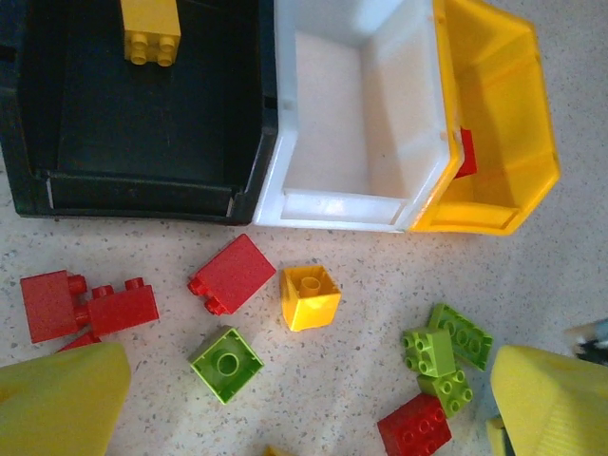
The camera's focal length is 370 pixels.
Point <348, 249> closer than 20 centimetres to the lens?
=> no
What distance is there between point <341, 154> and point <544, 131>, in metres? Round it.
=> ~0.17 metres
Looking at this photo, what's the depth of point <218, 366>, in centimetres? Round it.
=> ~21 centimetres
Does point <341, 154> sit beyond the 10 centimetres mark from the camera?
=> yes
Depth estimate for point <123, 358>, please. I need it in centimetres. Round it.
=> ~9 centimetres
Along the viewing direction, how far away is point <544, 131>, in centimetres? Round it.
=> ~30 centimetres
